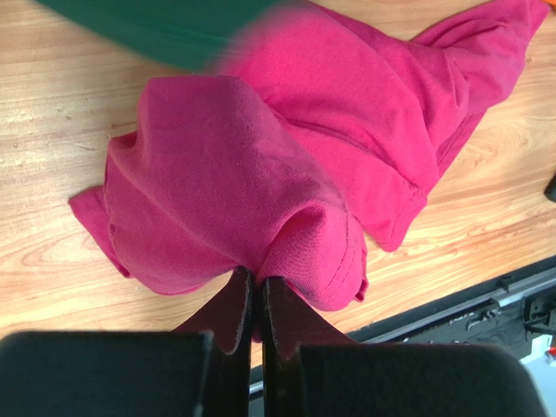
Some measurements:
[request] Which of these is closer to the viewer: the point at (414,295) or the point at (29,294)?
[reply] the point at (29,294)
[request] Which of these is closer to the viewer: the point at (531,271) or the point at (270,300)?
[reply] the point at (270,300)
[request] Which of these is closer to the viewer: the point at (446,215) or the point at (327,372)?
[reply] the point at (327,372)
[request] At what distance from the camera does the point at (541,191) appear?
[reply] 48.5 cm
